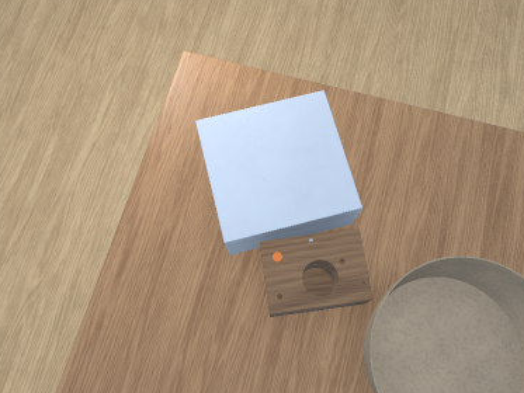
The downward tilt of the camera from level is 74°.
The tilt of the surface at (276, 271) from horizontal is 0°.
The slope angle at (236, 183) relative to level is 0°.
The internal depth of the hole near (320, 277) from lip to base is 2.9 inches.
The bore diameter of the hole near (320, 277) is 1.9 inches.
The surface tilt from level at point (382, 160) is 0°.
